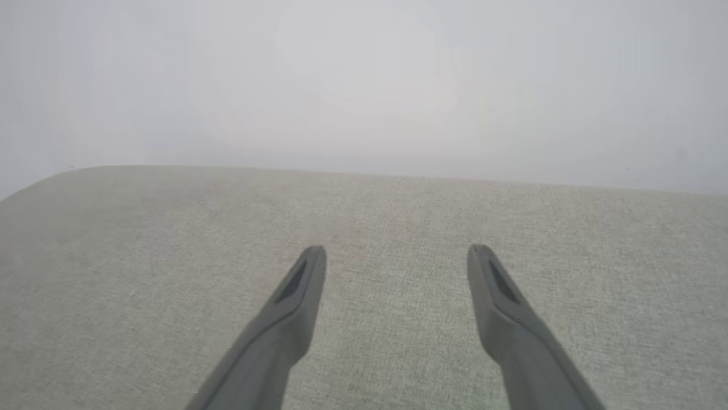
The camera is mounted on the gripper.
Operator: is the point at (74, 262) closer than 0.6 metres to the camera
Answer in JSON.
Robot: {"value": true}
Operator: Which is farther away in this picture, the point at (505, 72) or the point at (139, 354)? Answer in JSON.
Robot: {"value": "point at (505, 72)"}
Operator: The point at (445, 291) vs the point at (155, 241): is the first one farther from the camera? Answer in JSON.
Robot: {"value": false}
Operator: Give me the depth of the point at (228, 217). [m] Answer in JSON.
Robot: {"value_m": 0.32}
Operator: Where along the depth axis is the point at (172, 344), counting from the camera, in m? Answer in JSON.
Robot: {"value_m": 0.21}
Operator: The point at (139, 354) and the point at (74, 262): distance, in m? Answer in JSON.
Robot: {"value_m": 0.15}
